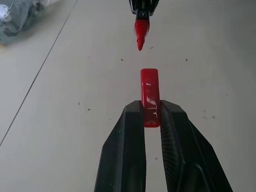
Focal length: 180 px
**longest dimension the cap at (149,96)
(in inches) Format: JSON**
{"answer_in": 1.4}

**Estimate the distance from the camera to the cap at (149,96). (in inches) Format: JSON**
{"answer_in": 3.9}

